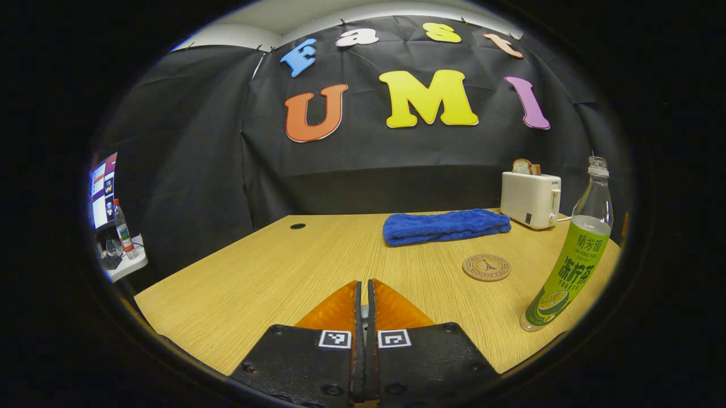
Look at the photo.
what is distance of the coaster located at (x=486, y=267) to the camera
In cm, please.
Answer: I'd estimate 23.4 centimeters.
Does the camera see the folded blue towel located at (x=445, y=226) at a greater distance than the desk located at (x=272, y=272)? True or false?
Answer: True.
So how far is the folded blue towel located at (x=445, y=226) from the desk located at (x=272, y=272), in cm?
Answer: Straight line: 36.9 centimeters.
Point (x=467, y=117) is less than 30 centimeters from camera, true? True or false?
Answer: False.
